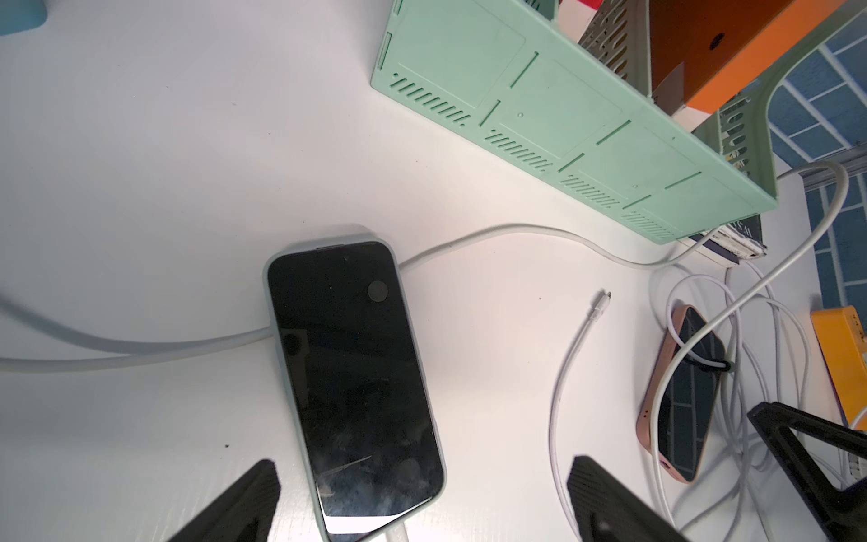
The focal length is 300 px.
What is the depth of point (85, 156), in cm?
14.5
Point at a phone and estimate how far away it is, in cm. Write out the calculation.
Pixel: (341, 320)
Opposite edges: (294, 403), (422, 374)
Size in pixels = sqrt((422 - 294)**2 + (403 - 374)**2) = 131 px
Physical size ~ 7.0 cm
Depth = focal length * physical size / size in pixels = 300 * 7.0 / 131 = 16.0 cm
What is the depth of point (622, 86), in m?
0.18
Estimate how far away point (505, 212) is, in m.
0.24
